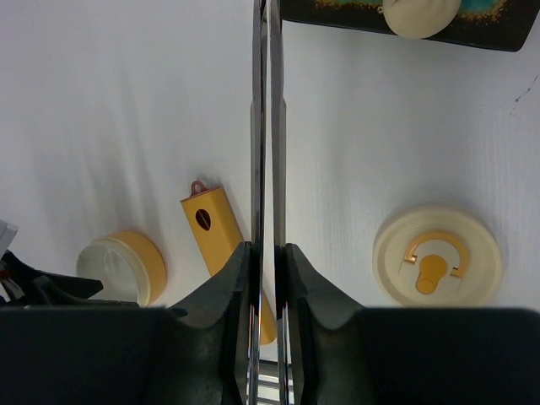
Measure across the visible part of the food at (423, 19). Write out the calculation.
True span ≈ 5.0 cm
Endpoints: (386, 19), (452, 19)
Apparent span = 452 − 386 = 66 px
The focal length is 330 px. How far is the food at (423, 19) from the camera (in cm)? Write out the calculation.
Distance = focal length × true span / apparent span = 330 × 5.0 / 66 = 25.0 cm
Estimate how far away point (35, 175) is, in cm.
51.5
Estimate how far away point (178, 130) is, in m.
0.404
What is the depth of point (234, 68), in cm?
36.2
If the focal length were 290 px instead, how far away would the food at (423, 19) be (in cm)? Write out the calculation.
Distance = focal length × true span / apparent span = 290 × 5.0 / 66 = 22.0 cm
